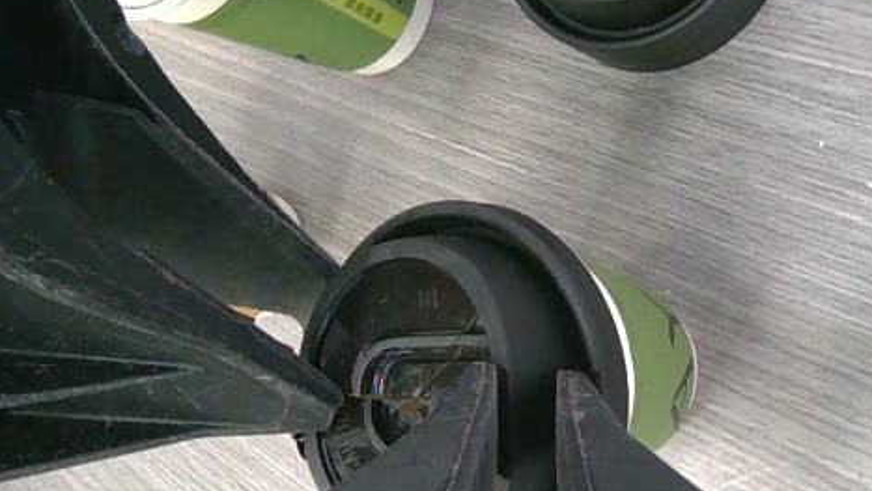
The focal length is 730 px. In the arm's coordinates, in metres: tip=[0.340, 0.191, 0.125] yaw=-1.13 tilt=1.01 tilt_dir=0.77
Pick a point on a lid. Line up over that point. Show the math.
Lid: at (428, 323)
Where the gripper would land: (525, 391)
Gap right in the picture ≈ -0.022 m
Gap up in the picture ≈ 0.014 m
Picture right, in the arm's axes = (cos(yaw), sin(yaw)) = (cos(-1.13), sin(-1.13)) = (0.427, -0.904)
Picture up, in the arm's axes = (-sin(yaw), cos(yaw)) = (0.904, 0.427)
Move = gap right × picture right + gap up × picture up = -0.022 × (0.427, -0.904) + 0.014 × (0.904, 0.427) = (0.003, 0.026) m
New position = tip + move = (0.340, 0.191) + (0.003, 0.026) = (0.343, 0.217) m
Length of the move = √(0.003² + 0.026²) = 0.026 m
Already lined up (within 0.02 m)? 0.026 ≥ 0.02, so no
